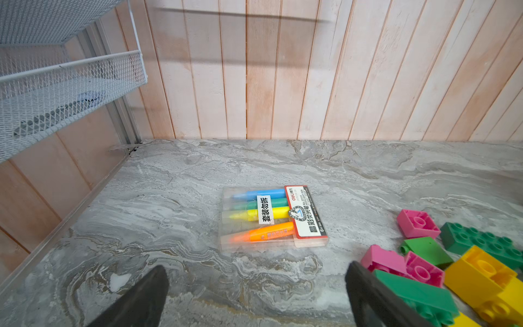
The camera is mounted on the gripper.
Is the tool tip left of the highlighter pack near <269, 217>? yep
What is the remaining forward travel for the fingers to reach the highlighter pack near <269, 217>? No need to be exact. 13cm
Side offset from my fingertips to the small green plastic brick near <423, 247>? No need to be exact. right 21cm
Robot, how far are your fingertips from the pink brick near <416, 223>? No need to be exact. 26cm
Guess how far the small green plastic brick near <423, 247> is from the lens. No need to be exact. 23cm
